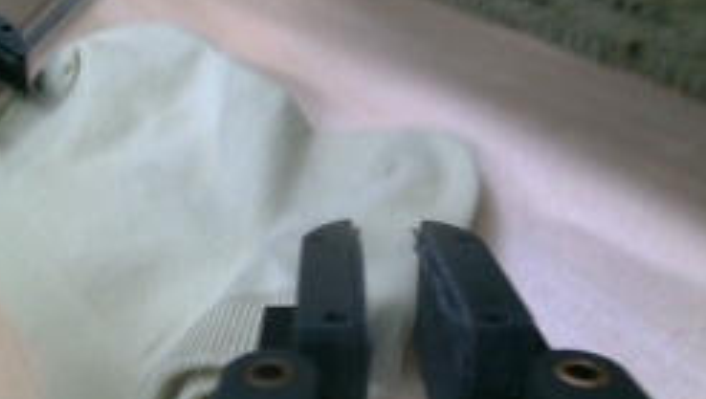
- How far into the scene is point (317,254), counting from the camera?
- 8.8 centimetres
- Figure out whether point (698,391) or the sock at (156,179) is nearer the camera.
- point (698,391)
- Is point (535,285) in front of point (460,10), as seen from the camera?
- yes
- Report the depth value at point (297,96).
- 18.0 centimetres
- how about point (609,1), is it farther than 7 centimetres from the camera
- yes
